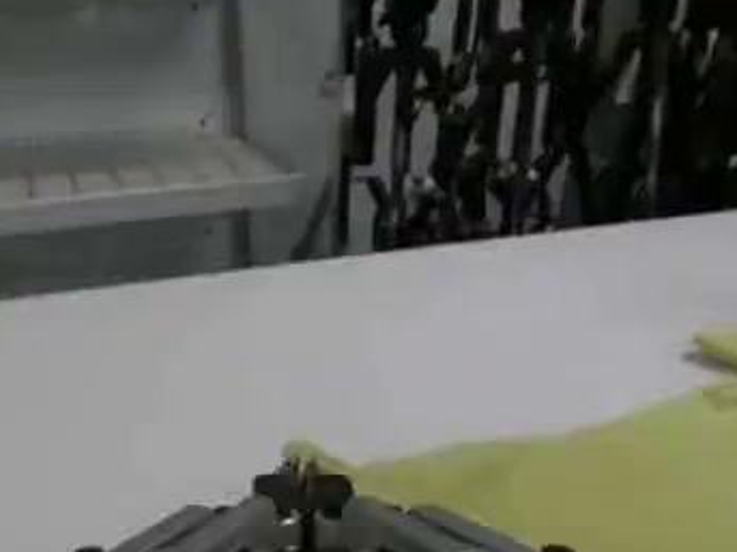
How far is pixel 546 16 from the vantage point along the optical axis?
1305 millimetres

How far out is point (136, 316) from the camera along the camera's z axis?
426 millimetres

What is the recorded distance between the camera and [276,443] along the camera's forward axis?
1.035ft

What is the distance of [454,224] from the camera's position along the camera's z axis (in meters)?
1.182

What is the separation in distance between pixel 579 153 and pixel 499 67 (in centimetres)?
35.3

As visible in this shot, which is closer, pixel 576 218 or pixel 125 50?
pixel 125 50

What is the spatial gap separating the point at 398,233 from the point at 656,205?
0.513m

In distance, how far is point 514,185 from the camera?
1314 mm

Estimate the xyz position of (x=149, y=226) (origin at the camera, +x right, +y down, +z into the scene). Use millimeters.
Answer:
(-393, -89, 1233)

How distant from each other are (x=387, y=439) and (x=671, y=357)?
0.185 meters

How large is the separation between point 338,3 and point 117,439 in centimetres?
65.9

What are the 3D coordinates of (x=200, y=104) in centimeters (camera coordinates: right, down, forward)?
(-29.8, -30.4, 124.0)

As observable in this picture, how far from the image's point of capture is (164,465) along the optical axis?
0.970ft

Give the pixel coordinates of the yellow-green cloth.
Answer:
(686, 529)

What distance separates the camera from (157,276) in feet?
4.188

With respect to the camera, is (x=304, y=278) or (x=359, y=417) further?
(x=304, y=278)

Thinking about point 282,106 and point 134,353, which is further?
point 282,106

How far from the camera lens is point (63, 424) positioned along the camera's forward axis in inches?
12.45
